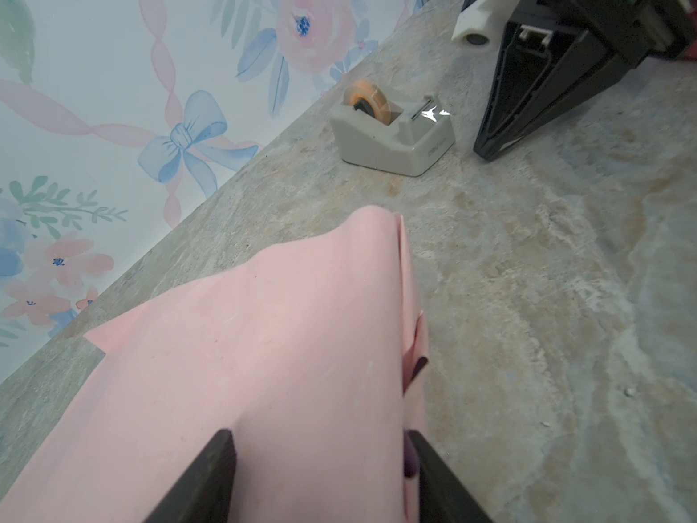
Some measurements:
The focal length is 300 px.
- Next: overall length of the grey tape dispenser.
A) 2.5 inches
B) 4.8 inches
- B
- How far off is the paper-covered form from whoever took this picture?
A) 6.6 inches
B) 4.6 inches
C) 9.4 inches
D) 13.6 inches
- B
